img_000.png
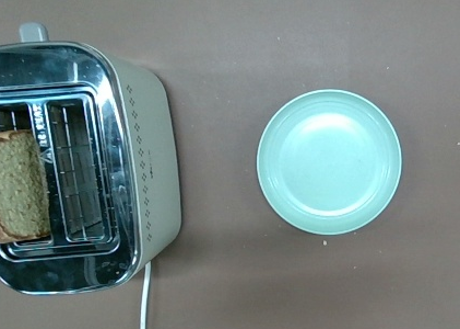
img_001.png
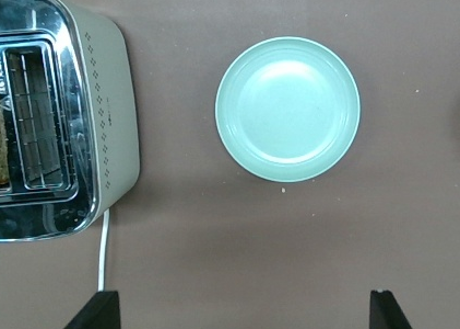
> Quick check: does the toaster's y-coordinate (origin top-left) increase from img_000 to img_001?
no
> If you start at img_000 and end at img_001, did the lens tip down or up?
down
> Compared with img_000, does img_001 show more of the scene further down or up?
down
